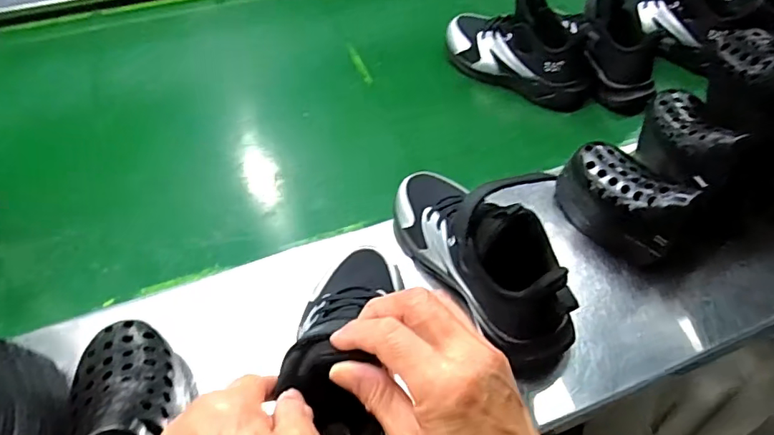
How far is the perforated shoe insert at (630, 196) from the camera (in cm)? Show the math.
Edges: (560, 173), (686, 238)
Real size ≈ 12.9 cm
Apparent size = √((686 − 560)² + (238 − 173)²) = 142 px
Focal length ≈ 520 px
Distance = focal length × real size ÷ apparent size = 520 × 12.9 ÷ 142 = 47.2 cm
